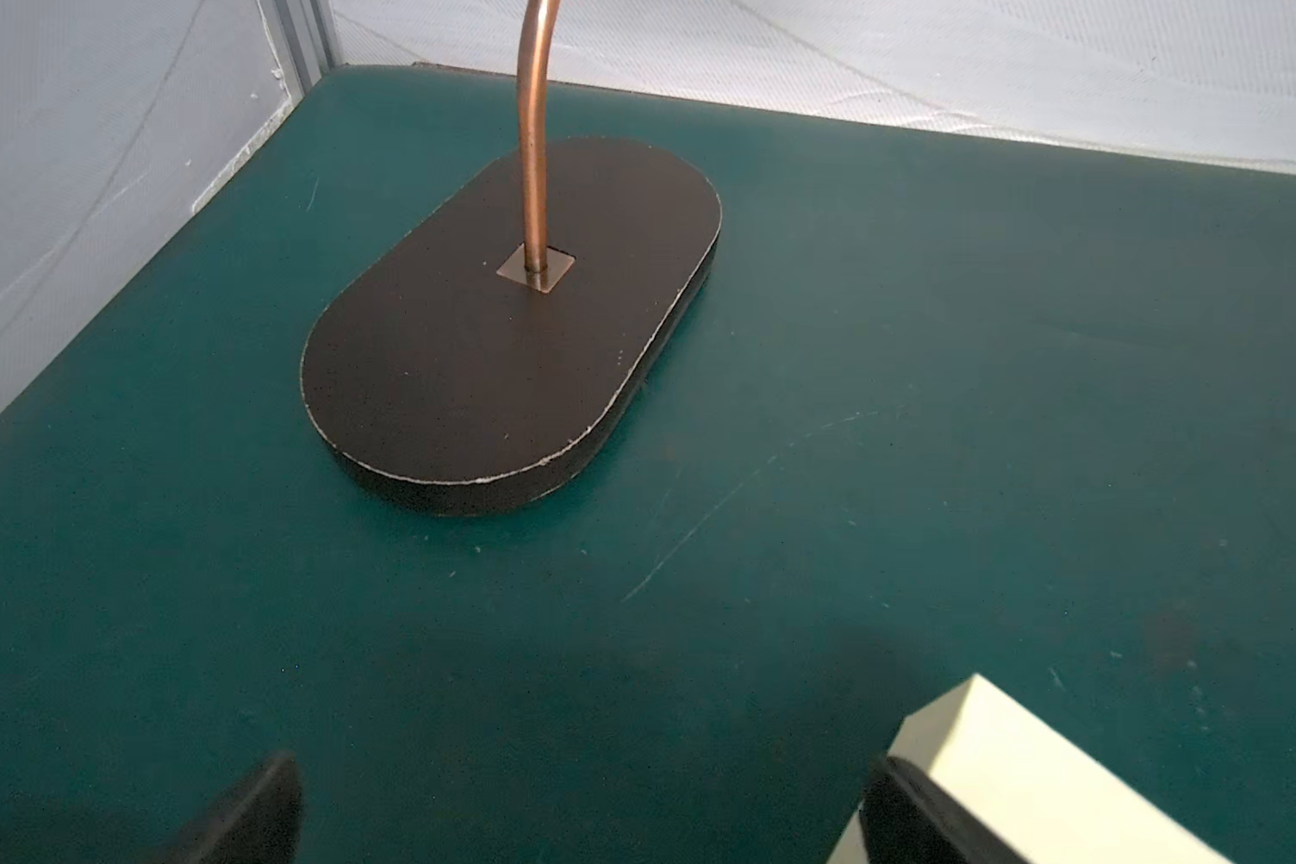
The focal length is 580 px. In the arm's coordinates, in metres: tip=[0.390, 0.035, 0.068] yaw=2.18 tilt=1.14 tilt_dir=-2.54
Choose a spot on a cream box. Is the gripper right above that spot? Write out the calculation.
Cream box: pixel (1064, 813)
Spot straight below the gripper: (580, 845)
Gap right in the image: about 0.097 m
Gap up in the image: about 0.001 m
Image right, in the arm's axes = (cos(yaw), sin(yaw)) = (cos(2.18), sin(2.18)) = (-0.572, 0.820)
Image up, in the arm's axes = (-sin(yaw), cos(yaw)) = (-0.820, -0.572)
Move = gap right * image right + gap up * image up = 0.097 * (-0.572, 0.820) + 0.001 * (-0.820, -0.572) = (-0.056, 0.079) m
New position = tip + move = (0.390, 0.035) + (-0.056, 0.079) = (0.334, 0.114) m
Length of the move = sqrt((-0.056)^2 + 0.079^2) = 0.097 m
Lined up (within 0.02 m)? 0.097 >= 0.02, so no
